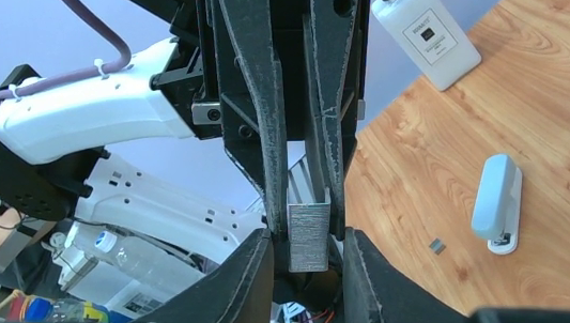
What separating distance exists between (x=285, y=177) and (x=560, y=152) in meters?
0.448

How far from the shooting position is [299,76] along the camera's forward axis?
17.2 cm

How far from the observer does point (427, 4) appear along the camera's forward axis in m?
0.590

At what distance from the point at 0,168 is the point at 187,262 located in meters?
0.468

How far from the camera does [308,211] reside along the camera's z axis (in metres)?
0.133

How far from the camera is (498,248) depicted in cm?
46.1

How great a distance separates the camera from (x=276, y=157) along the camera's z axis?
146 mm

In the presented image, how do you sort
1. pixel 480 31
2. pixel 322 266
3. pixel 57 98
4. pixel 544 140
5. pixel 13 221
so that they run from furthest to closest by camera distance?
pixel 13 221 > pixel 480 31 > pixel 544 140 > pixel 57 98 > pixel 322 266

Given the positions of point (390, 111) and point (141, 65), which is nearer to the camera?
point (141, 65)

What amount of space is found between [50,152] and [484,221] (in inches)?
15.96

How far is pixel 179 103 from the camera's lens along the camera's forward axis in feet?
1.054

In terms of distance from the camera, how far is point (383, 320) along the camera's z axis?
0.237 feet

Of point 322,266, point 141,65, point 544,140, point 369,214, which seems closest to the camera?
point 322,266

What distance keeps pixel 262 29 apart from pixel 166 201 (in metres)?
0.358

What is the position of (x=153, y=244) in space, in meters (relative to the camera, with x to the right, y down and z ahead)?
(-0.234, 0.149, 0.826)

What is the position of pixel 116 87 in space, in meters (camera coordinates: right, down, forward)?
(-0.122, -0.054, 0.341)

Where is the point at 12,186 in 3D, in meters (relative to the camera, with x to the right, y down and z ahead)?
(-0.250, 0.024, 0.430)

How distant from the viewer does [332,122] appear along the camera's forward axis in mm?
148

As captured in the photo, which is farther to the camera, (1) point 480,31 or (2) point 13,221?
(2) point 13,221

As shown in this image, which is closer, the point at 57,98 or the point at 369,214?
the point at 57,98

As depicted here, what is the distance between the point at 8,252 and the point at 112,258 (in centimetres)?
23.5

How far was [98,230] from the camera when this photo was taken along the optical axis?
76.6 cm

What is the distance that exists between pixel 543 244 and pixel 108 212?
1.426ft
